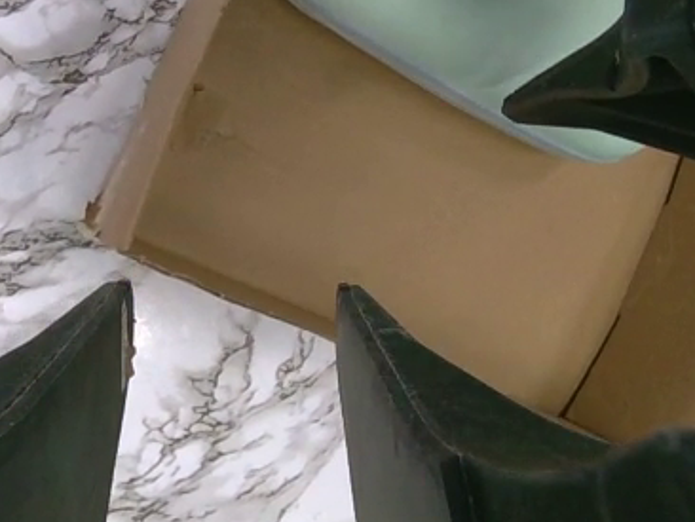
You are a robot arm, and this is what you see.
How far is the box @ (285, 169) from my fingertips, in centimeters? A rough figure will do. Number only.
16
